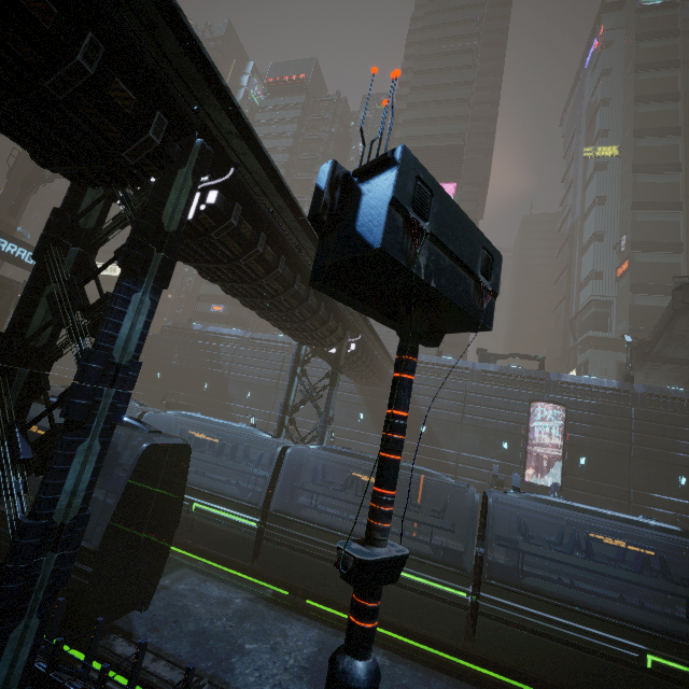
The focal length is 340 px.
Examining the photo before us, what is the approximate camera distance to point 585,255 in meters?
52.2

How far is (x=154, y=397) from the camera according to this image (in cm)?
3878

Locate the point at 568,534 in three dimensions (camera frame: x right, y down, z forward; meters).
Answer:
(15.87, 13.44, 24.36)

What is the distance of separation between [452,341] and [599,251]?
25335mm

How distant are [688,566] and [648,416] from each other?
32.2ft

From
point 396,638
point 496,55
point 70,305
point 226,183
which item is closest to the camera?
point 70,305

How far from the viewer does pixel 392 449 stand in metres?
4.05

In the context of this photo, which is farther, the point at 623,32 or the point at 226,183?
the point at 623,32

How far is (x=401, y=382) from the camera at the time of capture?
4.24 meters

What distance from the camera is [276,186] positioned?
368 inches

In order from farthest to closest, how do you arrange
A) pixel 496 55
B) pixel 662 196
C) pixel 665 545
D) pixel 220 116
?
pixel 496 55 → pixel 662 196 → pixel 665 545 → pixel 220 116

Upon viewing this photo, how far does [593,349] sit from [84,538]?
5882cm

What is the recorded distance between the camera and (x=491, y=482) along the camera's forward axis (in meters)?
26.1

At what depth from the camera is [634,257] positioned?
44969 mm

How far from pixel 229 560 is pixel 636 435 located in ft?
95.9

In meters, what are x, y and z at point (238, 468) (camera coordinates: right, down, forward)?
(-4.76, 5.58, 15.46)

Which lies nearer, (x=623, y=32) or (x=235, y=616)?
(x=235, y=616)

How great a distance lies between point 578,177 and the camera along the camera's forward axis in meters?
61.4

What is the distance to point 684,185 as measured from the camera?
4531 cm

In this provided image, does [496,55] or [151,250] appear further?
[496,55]

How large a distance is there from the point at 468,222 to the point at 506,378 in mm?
28796

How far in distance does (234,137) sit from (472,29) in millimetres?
63916

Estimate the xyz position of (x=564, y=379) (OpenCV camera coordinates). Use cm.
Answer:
(1839, 292, 2878)
